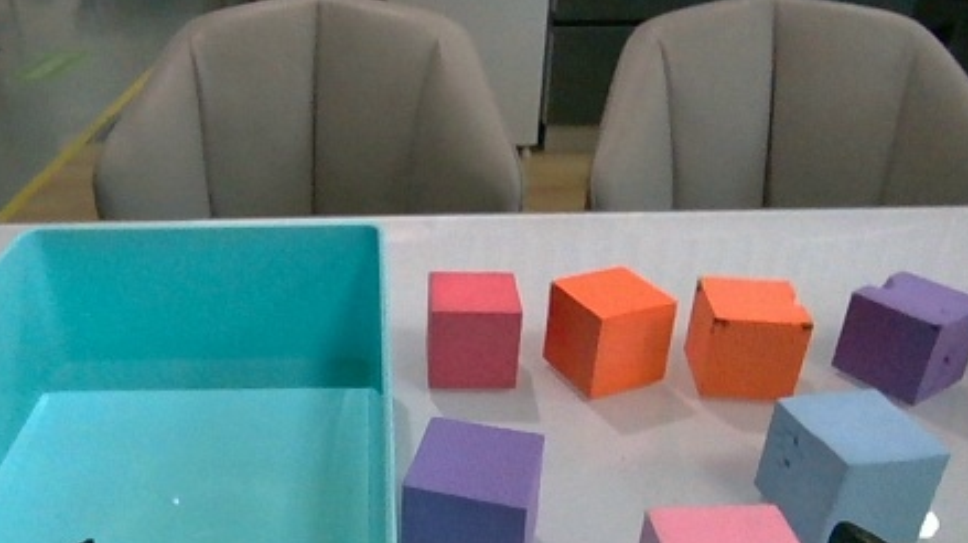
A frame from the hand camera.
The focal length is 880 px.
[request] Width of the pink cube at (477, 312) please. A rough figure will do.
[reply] roughly 6 centimeters
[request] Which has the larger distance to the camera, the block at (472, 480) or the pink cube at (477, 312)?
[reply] The pink cube is further.
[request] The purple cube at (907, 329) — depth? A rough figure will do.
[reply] Maybe 55 centimeters.
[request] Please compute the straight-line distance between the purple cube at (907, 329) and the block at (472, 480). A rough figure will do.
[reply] It's about 33 centimeters.
